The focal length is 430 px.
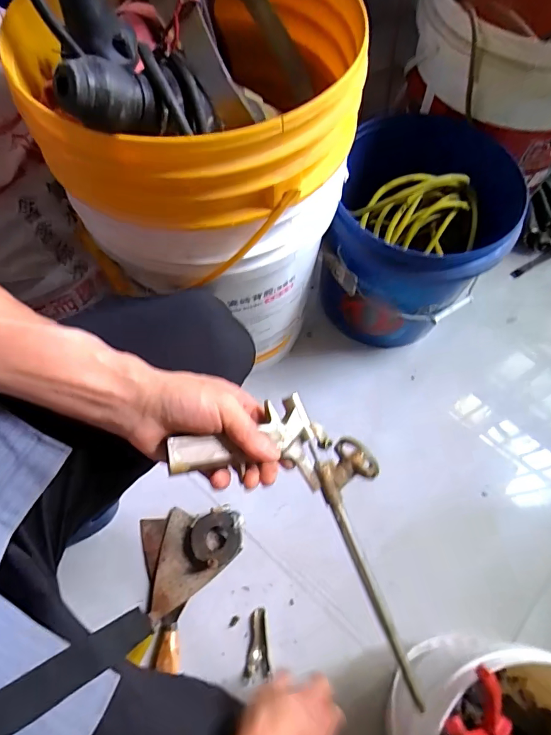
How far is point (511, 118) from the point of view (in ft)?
1.998

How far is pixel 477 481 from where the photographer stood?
2.183ft

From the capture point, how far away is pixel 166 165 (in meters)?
0.322

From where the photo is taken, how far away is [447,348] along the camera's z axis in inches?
29.23

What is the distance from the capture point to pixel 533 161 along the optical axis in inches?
26.03

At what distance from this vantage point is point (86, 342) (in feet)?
1.120

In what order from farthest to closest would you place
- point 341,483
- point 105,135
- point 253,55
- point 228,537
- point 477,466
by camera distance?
1. point 477,466
2. point 228,537
3. point 253,55
4. point 341,483
5. point 105,135

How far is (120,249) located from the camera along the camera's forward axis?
0.439 meters

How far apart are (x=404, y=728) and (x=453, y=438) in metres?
0.398

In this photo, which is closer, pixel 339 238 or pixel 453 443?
pixel 339 238

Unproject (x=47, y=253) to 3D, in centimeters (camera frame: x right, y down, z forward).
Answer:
(-29.0, -14.5, 55.3)

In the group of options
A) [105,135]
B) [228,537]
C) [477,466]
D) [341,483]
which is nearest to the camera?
[105,135]

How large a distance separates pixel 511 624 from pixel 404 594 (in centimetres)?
13.3

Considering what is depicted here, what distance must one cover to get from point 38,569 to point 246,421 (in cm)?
21.8

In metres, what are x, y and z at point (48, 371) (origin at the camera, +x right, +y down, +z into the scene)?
(-0.171, 0.003, 0.327)

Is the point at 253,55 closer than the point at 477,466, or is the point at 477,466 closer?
the point at 253,55

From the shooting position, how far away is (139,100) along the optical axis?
0.303m

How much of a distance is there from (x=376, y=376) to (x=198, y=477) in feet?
1.110

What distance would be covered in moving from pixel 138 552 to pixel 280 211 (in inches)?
20.01

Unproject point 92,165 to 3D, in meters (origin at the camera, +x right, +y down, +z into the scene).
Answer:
(-0.143, -0.158, 0.340)

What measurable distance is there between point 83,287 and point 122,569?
0.405m

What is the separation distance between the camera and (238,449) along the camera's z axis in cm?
36.0

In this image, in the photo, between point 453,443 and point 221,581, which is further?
point 453,443
